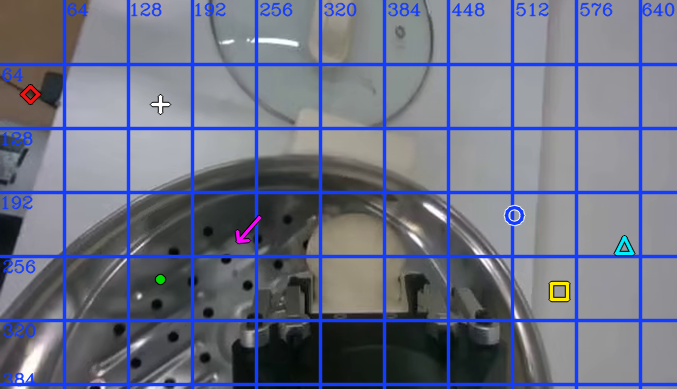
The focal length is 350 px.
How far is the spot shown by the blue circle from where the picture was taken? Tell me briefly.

About 431 mm.

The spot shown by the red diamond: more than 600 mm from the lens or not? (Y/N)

Y.

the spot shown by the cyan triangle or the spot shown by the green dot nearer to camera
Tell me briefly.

The spot shown by the green dot, by the look of it.

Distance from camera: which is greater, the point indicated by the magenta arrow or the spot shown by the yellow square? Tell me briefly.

The spot shown by the yellow square.

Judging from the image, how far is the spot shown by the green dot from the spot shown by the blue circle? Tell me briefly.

Close to 391 mm.

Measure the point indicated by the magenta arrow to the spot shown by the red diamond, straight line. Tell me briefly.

About 1134 mm apart.

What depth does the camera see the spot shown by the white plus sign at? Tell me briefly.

374 mm or so.

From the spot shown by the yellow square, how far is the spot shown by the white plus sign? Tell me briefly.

Best guess: 516 mm.

